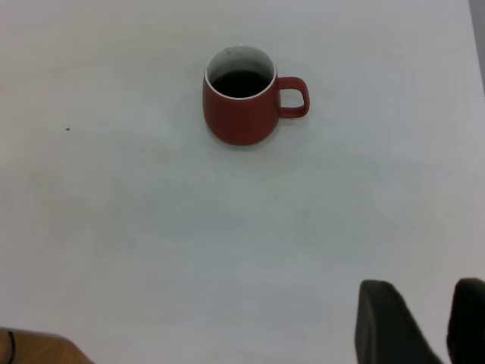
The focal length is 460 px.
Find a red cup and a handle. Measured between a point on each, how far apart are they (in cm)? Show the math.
Red cup: pixel (239, 120), depth ≈ 50.7 cm
Handle: pixel (285, 83), depth ≈ 51.4 cm
Difference across the image ≈ 6.6 cm
Depth difference = 51.4 − 50.7 = 0.7 cm
Straight-line distance = √(difference across the image² + depth difference²) = √(6.6² + 0.7²) = 6.6 cm
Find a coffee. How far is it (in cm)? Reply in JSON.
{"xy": [236, 83], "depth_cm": 54.5}
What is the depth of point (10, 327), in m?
0.456
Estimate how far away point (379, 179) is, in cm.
53.7
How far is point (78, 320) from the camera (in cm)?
45.9
